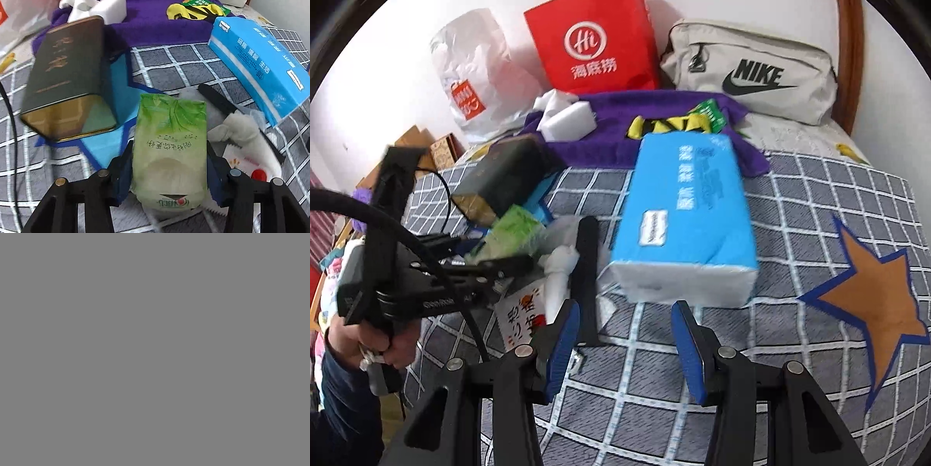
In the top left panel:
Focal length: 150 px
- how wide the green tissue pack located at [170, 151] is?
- approximately 48 mm
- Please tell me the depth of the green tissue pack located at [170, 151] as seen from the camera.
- approximately 92 mm
